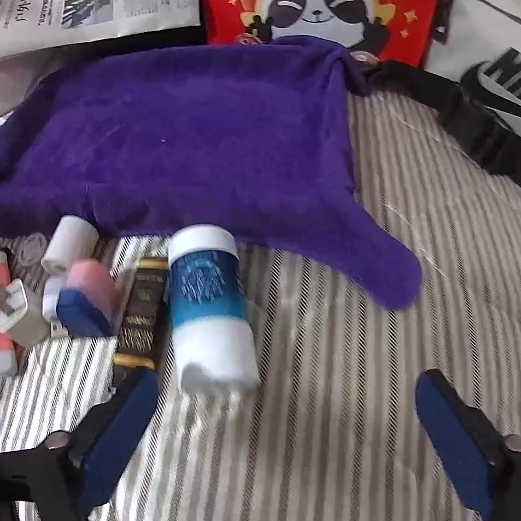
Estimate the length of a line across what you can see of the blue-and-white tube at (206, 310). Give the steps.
Physical size ≈ 3.5 cm
Edge pixels: (169, 315), (246, 305)
Apparent size = sqrt((246 - 169)^2 + (315 - 305)^2) = 78 px
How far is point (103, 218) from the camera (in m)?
0.175
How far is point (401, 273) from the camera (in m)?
0.162
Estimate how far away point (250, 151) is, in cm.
22.8
